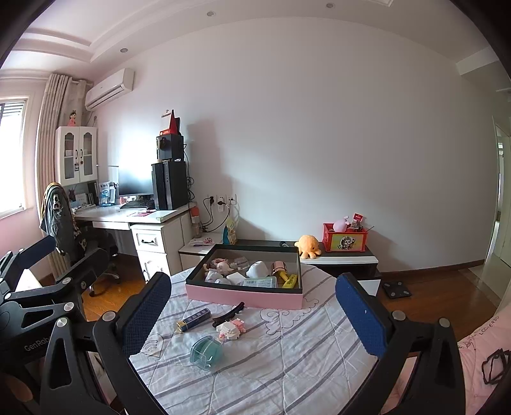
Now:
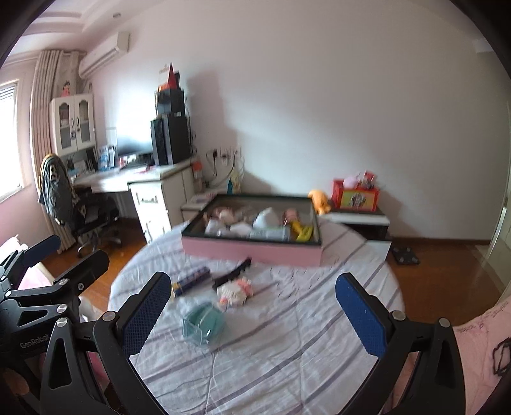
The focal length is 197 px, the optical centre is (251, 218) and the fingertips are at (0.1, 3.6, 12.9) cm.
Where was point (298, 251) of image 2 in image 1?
[283, 297]
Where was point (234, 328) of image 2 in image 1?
[230, 356]
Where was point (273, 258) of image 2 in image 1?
[262, 303]
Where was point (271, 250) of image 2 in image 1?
[260, 296]
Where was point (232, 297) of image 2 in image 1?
[228, 333]
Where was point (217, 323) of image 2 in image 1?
[217, 352]
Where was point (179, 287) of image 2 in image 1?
[185, 324]
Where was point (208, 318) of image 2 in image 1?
[210, 348]
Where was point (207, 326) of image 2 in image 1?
[210, 353]
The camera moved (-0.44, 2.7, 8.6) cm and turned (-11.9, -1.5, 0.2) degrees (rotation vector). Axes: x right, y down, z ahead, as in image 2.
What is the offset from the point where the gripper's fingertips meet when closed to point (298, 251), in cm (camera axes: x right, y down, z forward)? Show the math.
Match in image 1: (283, 297)
Lens distortion: too large to triangulate
Depth ~ 35.1 cm
Right of the camera ~ 8.6 cm
Down from the camera ~ 6.1 cm
From the fingertips = (right, down, depth) - fingertips = (8.6, 6.1, 35.1) - (0.1, 3.6, 12.9) = (8.5, 2.5, 22.2) cm
Between the fingers? no
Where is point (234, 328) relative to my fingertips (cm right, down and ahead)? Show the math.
Match in image 1: (230, 356)
Lens distortion: too large to triangulate
Depth ~ 25.0 cm
Right of the camera ~ -2.5 cm
Down from the camera ~ 15.7 cm
From the fingertips = (right, down, depth) - fingertips = (-2.5, 15.7, 25.0) - (0.1, 3.6, 12.9) = (-2.6, 12.1, 12.1) cm
Between the fingers? no
